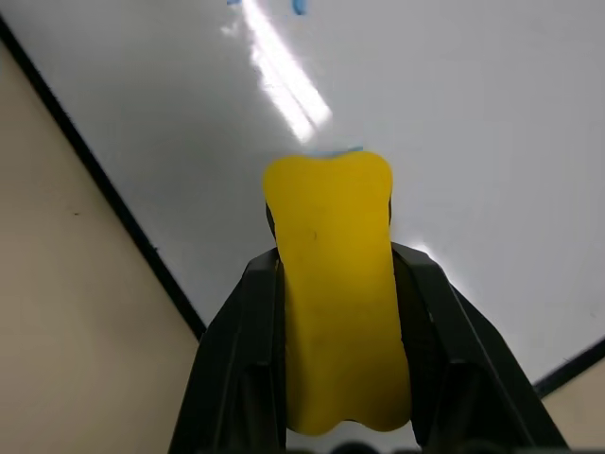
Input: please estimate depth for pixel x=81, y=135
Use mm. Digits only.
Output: 126
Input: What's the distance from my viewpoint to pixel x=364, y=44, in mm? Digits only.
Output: 124
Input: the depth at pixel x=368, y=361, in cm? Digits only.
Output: 7.5
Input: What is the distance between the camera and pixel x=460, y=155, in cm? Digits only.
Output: 12.2
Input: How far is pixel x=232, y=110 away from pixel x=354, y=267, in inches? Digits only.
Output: 2.9
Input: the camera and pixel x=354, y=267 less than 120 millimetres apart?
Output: yes
